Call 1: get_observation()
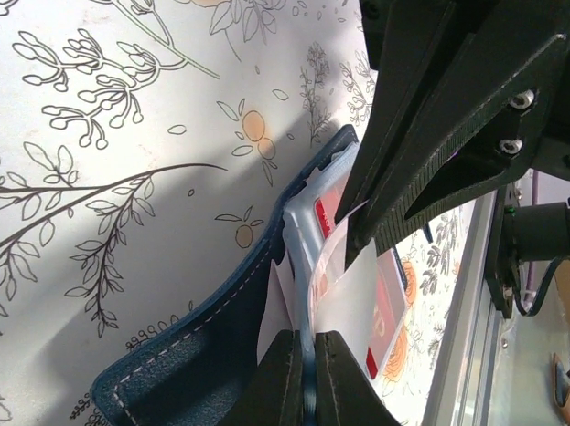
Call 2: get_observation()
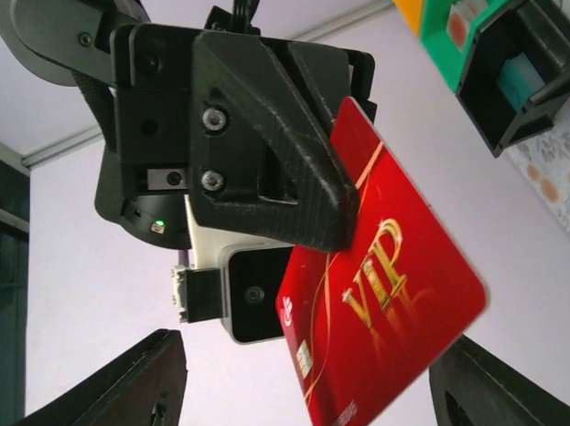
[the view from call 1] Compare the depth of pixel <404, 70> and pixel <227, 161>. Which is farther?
pixel <227, 161>
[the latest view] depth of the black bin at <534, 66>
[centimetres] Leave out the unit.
50.1
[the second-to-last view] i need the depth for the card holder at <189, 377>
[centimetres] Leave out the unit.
10.2
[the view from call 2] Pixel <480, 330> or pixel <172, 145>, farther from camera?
pixel <480, 330>
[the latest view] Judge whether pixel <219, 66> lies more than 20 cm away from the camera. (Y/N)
N
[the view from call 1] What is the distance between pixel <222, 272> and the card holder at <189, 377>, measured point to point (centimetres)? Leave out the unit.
3.6
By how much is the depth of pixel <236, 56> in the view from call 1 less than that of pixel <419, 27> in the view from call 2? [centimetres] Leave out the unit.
47.7
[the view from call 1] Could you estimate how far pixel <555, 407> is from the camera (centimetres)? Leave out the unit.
56.3
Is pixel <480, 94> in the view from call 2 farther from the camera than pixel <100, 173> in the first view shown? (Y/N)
Y
